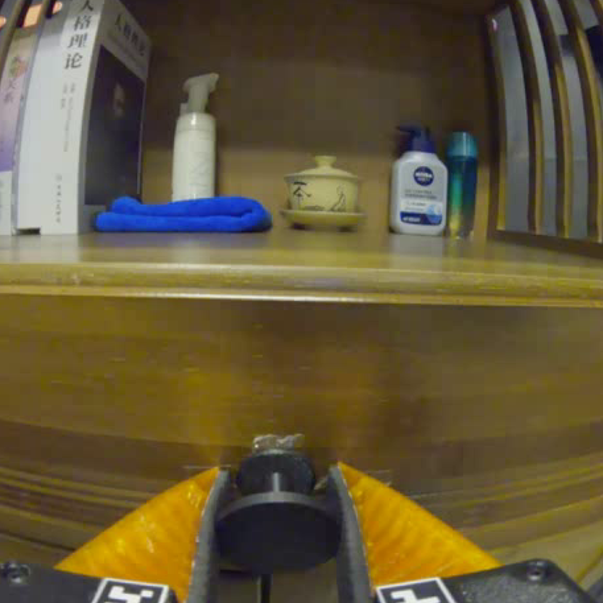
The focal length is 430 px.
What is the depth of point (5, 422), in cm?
14.3
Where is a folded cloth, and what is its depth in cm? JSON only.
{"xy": [184, 214], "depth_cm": 43.7}
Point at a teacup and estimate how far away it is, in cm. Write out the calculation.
Location: (323, 188)
Endpoints: (287, 191), (357, 194)
Size in pixels = sqrt((357 - 287)^2 + (194 - 191)^2) = 70 px
True size ≈ 8.5 cm
Distance = focal length * true size / size in pixels = 430 * 8.5 / 70 = 52.2 cm
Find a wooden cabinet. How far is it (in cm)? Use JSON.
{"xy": [273, 379], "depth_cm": 14.0}
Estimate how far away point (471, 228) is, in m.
0.518
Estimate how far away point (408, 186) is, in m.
0.497
